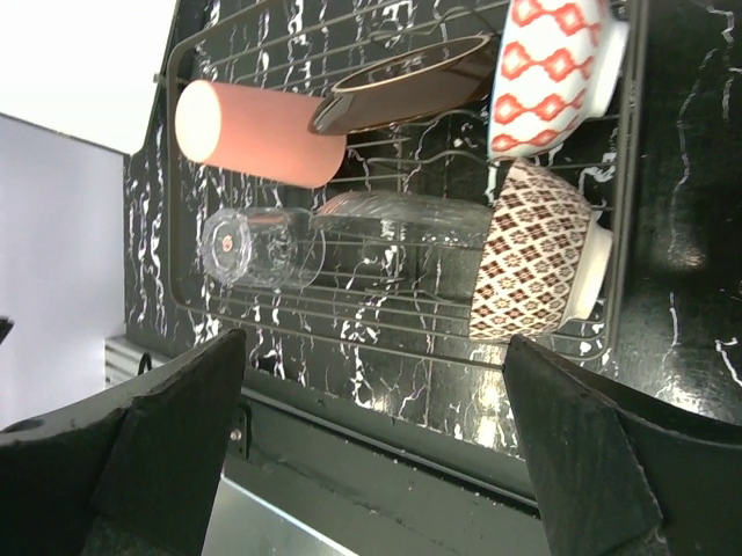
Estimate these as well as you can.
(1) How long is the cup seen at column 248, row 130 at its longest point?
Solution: I'd guess 14.7 cm.
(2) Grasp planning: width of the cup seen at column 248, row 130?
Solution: Just about 7.0 cm.
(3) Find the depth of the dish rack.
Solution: Close to 43.2 cm.
